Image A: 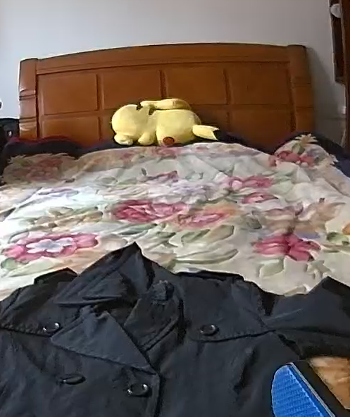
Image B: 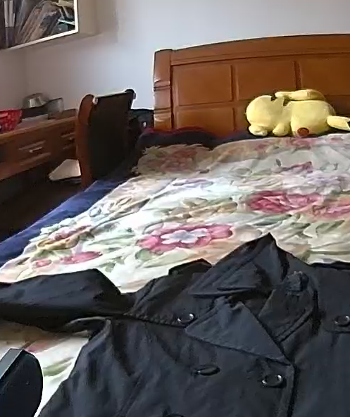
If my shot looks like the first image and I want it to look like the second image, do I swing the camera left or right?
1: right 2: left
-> 2
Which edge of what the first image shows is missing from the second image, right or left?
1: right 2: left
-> 1
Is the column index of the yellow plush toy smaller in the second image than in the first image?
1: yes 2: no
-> 2
